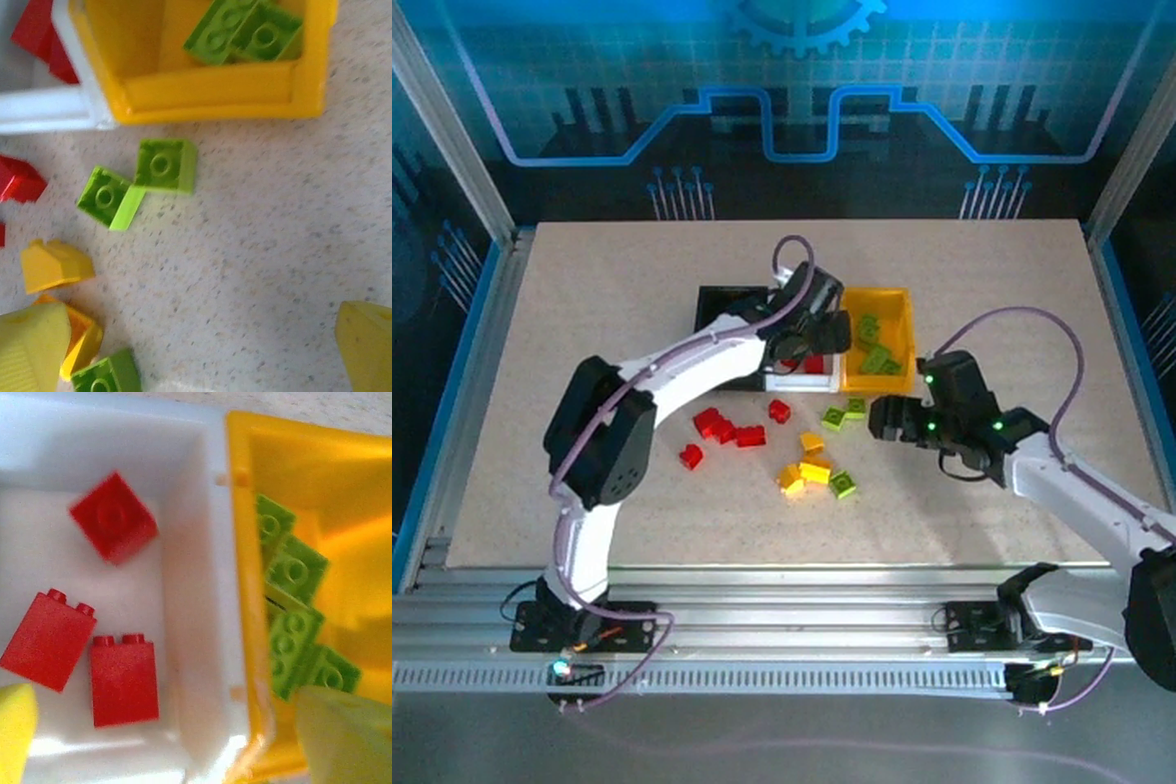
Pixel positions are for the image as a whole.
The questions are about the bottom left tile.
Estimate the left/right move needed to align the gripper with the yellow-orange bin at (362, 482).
11.9 cm to the right
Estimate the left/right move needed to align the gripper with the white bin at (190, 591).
1.2 cm to the right
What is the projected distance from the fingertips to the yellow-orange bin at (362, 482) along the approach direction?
around 13.8 cm
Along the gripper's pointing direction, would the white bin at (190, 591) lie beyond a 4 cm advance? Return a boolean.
true
